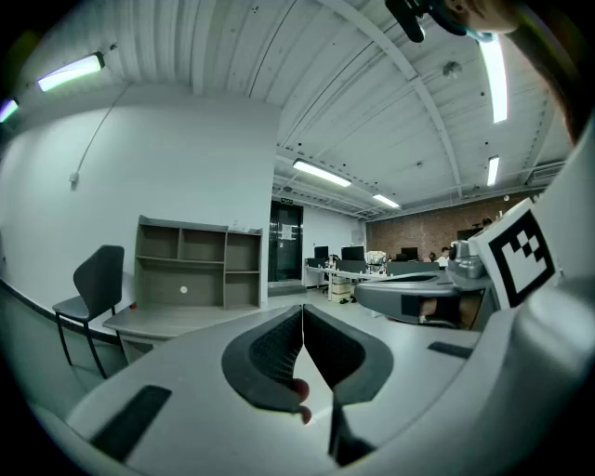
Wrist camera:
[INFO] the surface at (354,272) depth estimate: 2669 mm
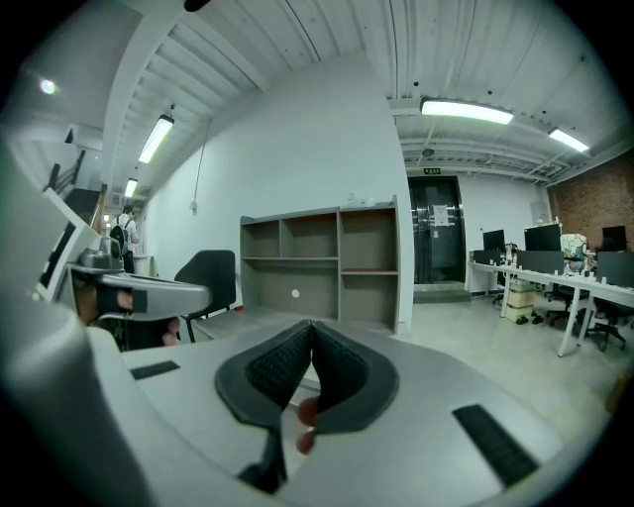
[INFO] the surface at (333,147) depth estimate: 791 mm
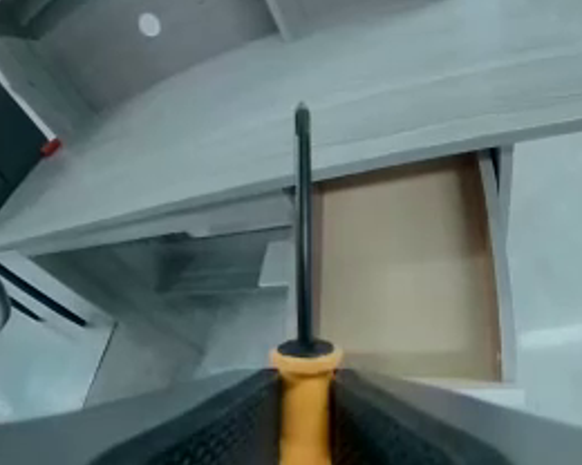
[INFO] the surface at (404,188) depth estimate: 362 mm
